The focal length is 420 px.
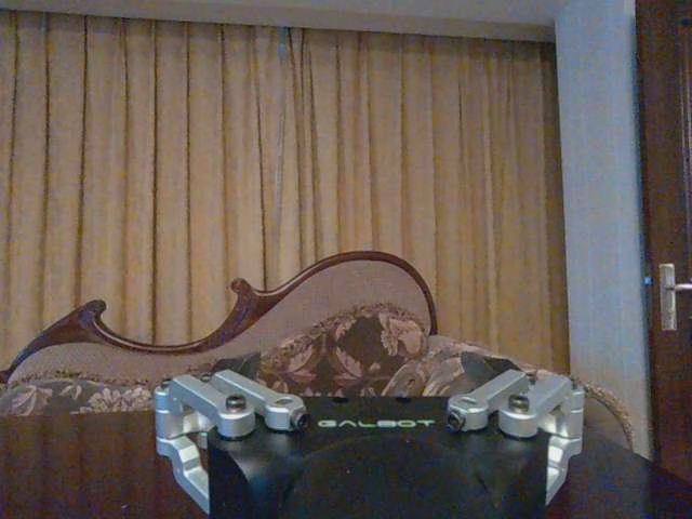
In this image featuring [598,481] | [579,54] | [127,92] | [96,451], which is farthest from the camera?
[127,92]

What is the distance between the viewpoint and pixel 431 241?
232.3 centimetres

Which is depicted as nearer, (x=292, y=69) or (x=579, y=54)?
(x=579, y=54)

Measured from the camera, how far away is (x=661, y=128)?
1.480 meters

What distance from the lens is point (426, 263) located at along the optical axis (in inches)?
91.29

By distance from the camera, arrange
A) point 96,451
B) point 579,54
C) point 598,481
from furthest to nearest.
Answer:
point 579,54, point 96,451, point 598,481

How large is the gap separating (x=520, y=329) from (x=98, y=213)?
7.614 ft

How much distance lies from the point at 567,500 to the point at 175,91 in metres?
2.377

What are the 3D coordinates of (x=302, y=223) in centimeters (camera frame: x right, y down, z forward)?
(-20.7, -20.8, 223.1)

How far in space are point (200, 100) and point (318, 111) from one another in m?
0.617

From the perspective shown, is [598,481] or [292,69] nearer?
[598,481]

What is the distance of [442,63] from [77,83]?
194.7 centimetres

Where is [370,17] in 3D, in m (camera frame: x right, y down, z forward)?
(0.147, -1.250, 2.141)

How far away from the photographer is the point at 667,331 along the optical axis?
1452 millimetres

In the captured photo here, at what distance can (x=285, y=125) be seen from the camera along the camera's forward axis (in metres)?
2.249

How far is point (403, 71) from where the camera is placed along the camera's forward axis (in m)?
2.363

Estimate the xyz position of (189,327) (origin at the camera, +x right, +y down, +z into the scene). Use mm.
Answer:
(-778, 330, 2164)

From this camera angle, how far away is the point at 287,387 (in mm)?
1385

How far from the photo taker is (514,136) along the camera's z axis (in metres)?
2.414

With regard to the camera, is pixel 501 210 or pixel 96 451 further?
pixel 501 210

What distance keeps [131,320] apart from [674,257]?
2.332m

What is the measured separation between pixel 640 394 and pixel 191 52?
255.7 centimetres

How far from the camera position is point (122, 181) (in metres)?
2.123
